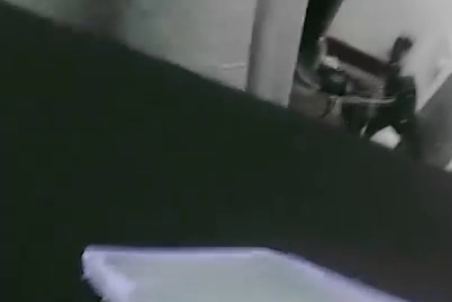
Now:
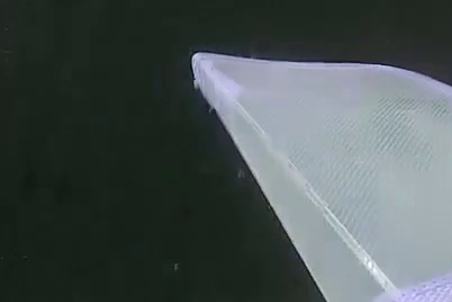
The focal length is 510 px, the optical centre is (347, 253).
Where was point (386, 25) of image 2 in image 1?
[272, 194]
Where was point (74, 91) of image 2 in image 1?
out of view
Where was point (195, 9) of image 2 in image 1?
[104, 161]
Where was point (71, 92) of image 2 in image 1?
out of view
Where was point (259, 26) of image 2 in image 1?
[161, 182]
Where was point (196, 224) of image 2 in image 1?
out of view
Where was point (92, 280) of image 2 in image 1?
out of view
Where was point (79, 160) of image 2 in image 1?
out of view
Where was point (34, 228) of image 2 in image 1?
out of view
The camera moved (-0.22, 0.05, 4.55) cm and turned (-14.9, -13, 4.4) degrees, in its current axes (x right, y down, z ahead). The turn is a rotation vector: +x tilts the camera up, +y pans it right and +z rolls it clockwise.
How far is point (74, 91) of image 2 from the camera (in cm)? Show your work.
In image 1: out of view, so can't triangulate
Depth by eye ≈ 26.8 cm
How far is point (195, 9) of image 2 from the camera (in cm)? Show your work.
In image 1: (104, 161)
Lens distortion: small
Corrected for the turn = (104, 161) rotated by (14.9, 13, -4.4) degrees = (211, 43)
Shift in y = 43 - 9 = 34 px
Pixels from centre = 43 - 253 = -210 px
Depth = (focal length × move down - pixels from centre × move ahead) / shift = (510 × 0.05 - (-210) × 4.55) / 34 = (25.5 - (-955.5)) / 34 = 981 / 34 = 28.9 cm
